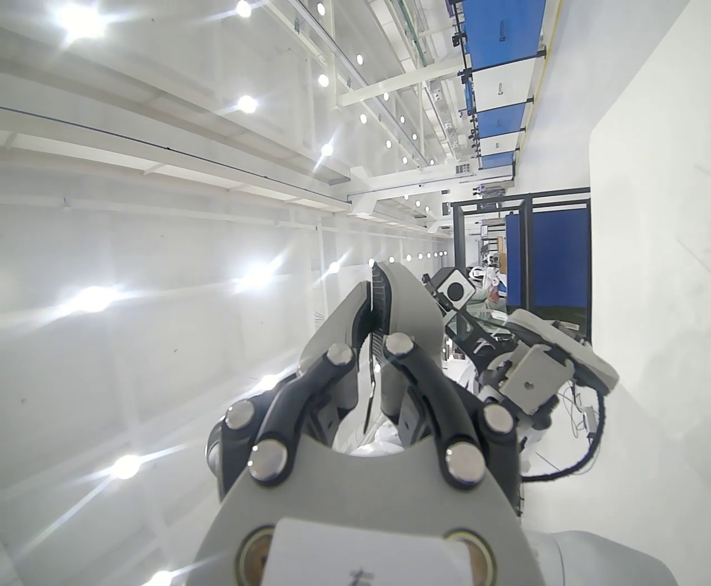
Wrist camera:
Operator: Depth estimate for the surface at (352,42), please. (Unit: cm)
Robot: 431.0 cm
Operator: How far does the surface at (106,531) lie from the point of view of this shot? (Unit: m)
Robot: 2.312 m
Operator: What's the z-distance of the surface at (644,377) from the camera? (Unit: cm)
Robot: 44.7 cm
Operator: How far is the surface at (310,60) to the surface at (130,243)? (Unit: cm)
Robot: 357.8 cm
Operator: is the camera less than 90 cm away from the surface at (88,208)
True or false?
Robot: False
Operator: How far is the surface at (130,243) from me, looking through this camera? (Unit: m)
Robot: 2.559 m
